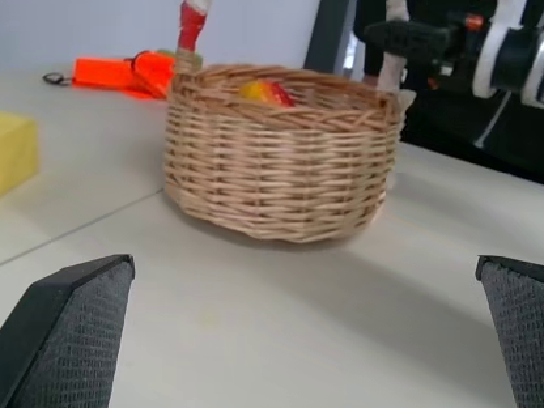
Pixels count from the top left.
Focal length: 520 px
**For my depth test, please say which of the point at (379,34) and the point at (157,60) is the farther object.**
the point at (157,60)

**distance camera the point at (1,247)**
34.9cm

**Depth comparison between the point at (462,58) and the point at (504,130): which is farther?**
the point at (504,130)

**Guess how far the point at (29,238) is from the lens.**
36.5cm

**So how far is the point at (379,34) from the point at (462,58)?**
7.0cm

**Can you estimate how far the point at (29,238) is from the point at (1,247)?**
2.1cm

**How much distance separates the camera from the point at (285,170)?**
36.6cm

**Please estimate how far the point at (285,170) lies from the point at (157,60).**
44.5cm

